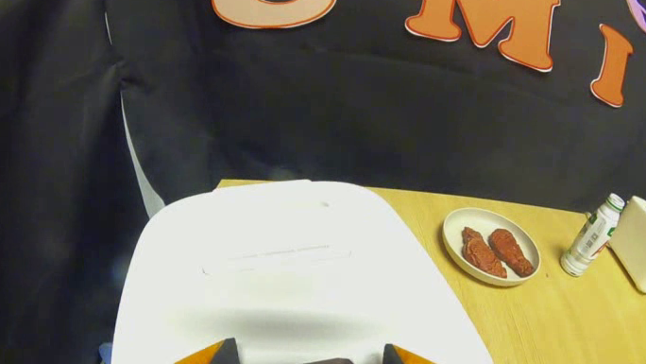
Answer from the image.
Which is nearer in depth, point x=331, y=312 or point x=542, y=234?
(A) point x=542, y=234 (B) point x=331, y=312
B
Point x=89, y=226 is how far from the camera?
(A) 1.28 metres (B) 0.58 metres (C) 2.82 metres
B
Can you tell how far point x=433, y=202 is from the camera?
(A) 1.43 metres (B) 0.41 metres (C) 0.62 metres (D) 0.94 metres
C
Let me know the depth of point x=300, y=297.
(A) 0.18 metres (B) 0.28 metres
A
